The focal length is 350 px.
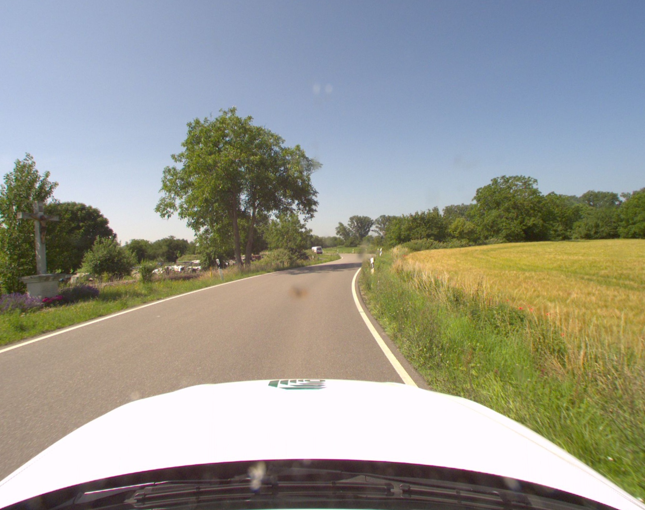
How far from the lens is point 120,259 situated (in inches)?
1524

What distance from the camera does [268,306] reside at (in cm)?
916

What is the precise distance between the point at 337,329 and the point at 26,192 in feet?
41.3

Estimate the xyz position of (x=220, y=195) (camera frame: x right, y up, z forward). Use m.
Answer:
(-7.90, 4.49, 25.90)

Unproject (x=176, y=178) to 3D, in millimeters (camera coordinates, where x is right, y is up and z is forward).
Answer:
(-10887, 5536, 24732)

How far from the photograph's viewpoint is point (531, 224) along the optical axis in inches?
2577

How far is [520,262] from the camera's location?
92.9ft

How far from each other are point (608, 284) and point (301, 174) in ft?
59.8

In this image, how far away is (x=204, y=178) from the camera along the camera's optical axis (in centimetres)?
2233

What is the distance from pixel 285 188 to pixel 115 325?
22.8 meters

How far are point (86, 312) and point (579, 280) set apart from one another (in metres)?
18.2

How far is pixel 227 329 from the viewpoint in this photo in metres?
6.48

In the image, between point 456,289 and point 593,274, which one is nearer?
point 456,289

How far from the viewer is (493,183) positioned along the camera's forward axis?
246 ft

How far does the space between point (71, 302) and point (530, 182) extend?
7748 cm

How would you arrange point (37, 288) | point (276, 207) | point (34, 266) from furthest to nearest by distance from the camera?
point (276, 207) > point (34, 266) > point (37, 288)

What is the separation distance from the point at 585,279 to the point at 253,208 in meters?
20.7

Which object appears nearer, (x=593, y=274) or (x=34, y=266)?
(x=34, y=266)

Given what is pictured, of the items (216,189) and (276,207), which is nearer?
(216,189)

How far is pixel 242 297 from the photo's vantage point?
10737mm

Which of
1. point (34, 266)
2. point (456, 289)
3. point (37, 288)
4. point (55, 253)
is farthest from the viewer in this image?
point (55, 253)

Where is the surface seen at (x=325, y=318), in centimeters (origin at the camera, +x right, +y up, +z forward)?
(2, -136, 775)

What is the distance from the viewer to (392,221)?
65227 mm
